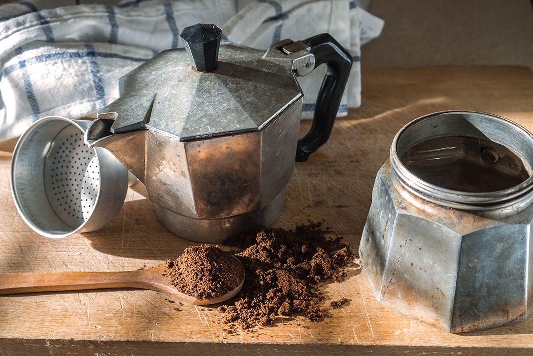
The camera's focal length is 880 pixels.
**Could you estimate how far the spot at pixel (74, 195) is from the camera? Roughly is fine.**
Maybe 20 inches.

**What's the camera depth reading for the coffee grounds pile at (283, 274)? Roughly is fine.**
18 inches, roughly.

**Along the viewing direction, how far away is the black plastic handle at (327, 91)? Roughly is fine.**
It's roughly 21 inches from the lens.

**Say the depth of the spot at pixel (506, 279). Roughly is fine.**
About 17 inches.

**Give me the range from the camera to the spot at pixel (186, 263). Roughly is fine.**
I'd estimate 18 inches.

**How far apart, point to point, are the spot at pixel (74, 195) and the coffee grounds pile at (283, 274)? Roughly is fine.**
5 inches or so.

